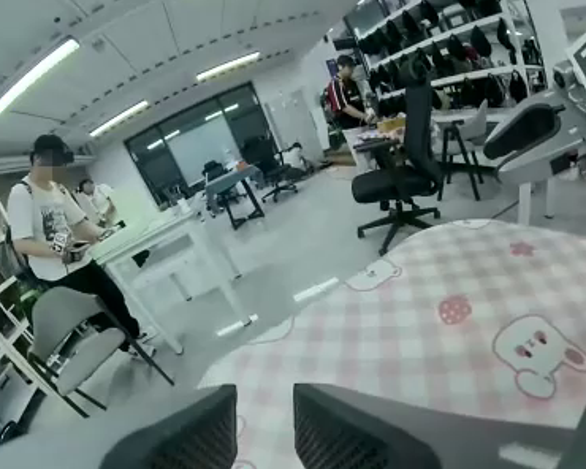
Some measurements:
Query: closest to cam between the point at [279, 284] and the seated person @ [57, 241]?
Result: the seated person @ [57, 241]
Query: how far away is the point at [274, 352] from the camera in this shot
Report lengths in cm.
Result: 24.4 cm
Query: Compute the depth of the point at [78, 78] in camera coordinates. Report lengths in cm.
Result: 196.9 cm
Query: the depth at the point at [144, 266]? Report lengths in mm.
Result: 1273 mm
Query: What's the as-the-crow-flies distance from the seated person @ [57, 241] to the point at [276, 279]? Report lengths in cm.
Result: 140.9 cm
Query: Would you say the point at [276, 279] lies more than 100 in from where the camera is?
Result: no
